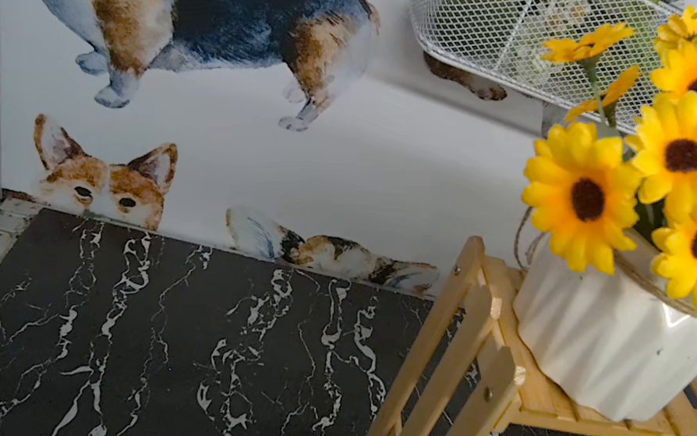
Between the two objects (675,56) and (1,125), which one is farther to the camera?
(1,125)

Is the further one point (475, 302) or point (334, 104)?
point (334, 104)

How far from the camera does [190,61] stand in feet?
1.83

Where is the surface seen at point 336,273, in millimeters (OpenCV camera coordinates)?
(-12, 69, 721)

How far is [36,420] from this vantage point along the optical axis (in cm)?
45.4

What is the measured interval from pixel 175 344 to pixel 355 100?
298 mm

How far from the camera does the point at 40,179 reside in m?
0.63

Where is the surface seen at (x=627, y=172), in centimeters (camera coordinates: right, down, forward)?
(7.7, -1.2, 13.5)

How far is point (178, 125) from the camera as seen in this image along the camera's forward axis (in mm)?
595

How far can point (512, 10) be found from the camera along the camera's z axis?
0.41 metres

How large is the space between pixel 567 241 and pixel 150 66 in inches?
20.07

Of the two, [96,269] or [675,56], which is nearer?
[675,56]

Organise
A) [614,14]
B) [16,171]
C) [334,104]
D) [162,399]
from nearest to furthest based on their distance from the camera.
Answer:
1. [614,14]
2. [162,399]
3. [334,104]
4. [16,171]

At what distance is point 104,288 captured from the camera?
56.7 centimetres

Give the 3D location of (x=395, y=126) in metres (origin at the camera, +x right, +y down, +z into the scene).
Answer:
(0.057, -0.100, 0.600)

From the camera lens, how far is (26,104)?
58.1 cm

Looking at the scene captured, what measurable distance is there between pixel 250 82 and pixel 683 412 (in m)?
0.48

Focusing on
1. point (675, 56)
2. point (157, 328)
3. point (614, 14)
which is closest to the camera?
point (675, 56)

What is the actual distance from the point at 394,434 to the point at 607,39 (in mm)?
277

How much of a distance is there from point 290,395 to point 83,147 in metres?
0.34

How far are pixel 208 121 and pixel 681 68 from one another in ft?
1.64

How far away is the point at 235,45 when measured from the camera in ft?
1.80

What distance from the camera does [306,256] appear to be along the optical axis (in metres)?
0.70
